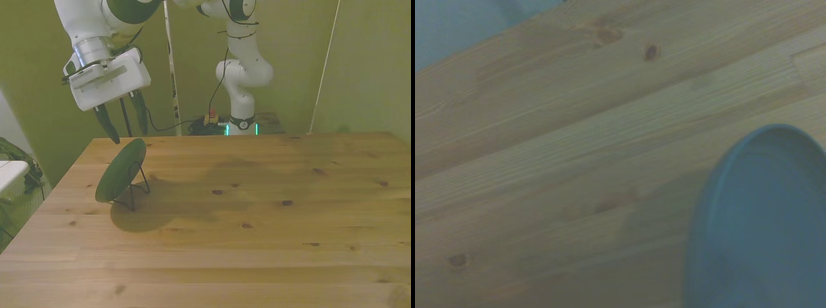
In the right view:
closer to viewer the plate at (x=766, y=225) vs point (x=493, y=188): The plate at (x=766, y=225).
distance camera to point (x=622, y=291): 354 mm.
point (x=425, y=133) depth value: 504 mm.
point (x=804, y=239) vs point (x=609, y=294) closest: Point (x=804, y=239).
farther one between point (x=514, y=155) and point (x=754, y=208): Point (x=514, y=155).
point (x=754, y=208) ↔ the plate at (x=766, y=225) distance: 16 mm.
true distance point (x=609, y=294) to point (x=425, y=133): 317 mm.
